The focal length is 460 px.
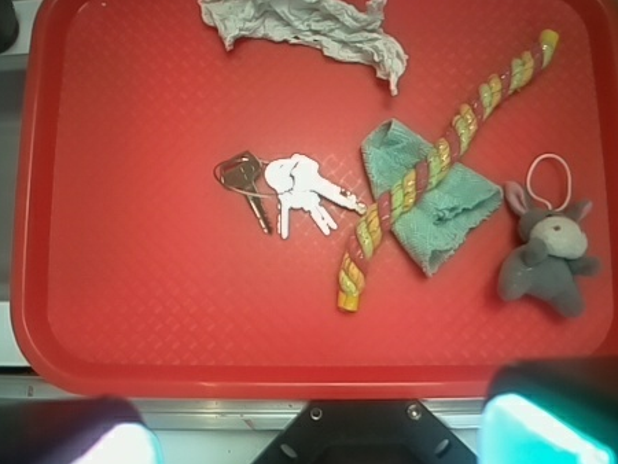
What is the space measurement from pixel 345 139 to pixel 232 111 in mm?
78

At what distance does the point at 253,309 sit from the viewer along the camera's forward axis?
0.945 feet

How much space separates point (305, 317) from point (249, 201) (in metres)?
0.084

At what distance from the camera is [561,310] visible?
10.50 inches

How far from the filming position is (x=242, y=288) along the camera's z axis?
0.291m

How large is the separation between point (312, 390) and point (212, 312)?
8.1cm

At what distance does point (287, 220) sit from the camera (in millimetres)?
297

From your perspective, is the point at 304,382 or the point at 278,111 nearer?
the point at 304,382

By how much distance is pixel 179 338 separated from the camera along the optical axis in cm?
28.6

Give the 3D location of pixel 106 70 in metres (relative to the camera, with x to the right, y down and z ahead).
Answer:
(-0.141, -0.112, 0.319)

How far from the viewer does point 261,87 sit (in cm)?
31.4

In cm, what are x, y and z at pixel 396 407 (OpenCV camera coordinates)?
(5.3, 10.6, 26.5)

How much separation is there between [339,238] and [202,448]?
0.526 feet

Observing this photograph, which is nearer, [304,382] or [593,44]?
[304,382]

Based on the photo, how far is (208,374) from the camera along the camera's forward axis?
0.907 ft

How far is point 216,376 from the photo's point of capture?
275 mm

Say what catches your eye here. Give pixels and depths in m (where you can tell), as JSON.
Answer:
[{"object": "multicolored rope", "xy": [442, 157]}, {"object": "small crumpled teal cloth", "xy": [434, 214], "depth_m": 0.280}, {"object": "large red rectangular plastic tray", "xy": [153, 317], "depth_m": 0.288}, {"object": "off-white stringy rag", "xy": [305, 15], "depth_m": 0.314}]
